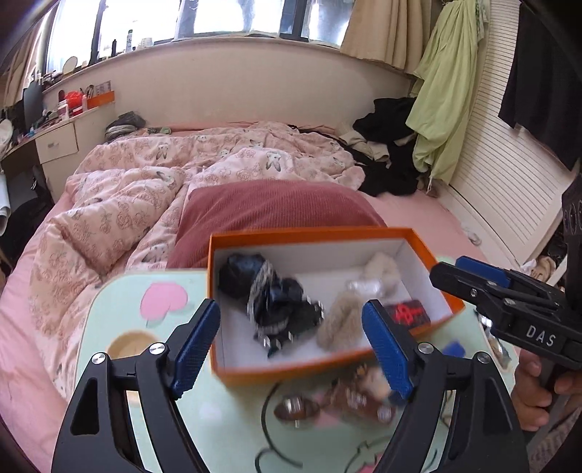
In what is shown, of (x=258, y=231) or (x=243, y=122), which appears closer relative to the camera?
(x=258, y=231)

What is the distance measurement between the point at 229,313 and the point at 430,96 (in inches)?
43.90

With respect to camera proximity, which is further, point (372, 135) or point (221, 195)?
point (372, 135)

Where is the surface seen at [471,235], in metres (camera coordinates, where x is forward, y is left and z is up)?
(0.750, -0.800, 0.035)

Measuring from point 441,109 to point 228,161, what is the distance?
91.3cm

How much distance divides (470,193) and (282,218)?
3.220 ft

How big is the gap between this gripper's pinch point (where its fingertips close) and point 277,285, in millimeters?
65

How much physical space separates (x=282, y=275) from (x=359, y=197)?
7.63 inches

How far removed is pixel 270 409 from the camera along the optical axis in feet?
0.493

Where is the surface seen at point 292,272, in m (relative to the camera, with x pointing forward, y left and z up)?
(0.256, -0.003, -0.033)

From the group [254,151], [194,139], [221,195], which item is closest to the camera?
[221,195]

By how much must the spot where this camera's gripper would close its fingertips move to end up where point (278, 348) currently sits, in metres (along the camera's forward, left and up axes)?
(0.052, 0.010, -0.057)

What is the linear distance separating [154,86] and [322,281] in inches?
50.55

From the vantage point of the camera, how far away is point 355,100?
1075mm

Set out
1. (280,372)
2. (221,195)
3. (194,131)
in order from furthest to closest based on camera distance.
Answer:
(194,131)
(221,195)
(280,372)

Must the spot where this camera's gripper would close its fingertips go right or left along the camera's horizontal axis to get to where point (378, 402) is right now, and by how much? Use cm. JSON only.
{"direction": "right", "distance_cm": 6.7}

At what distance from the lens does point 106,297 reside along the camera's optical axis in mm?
194

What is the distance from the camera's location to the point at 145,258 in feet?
1.235

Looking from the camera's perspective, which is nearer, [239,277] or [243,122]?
[239,277]

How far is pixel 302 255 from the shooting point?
242 millimetres

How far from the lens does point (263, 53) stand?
2.728ft

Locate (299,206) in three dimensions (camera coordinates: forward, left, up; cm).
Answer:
(29.5, -1.3, 5.0)

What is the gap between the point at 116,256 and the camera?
374 mm

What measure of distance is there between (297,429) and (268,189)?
313 mm

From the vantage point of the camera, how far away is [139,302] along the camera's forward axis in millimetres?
203

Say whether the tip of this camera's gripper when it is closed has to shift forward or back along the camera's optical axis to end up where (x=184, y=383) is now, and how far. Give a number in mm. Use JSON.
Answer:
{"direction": "back", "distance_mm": 70}

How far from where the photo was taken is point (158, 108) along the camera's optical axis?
0.898 meters
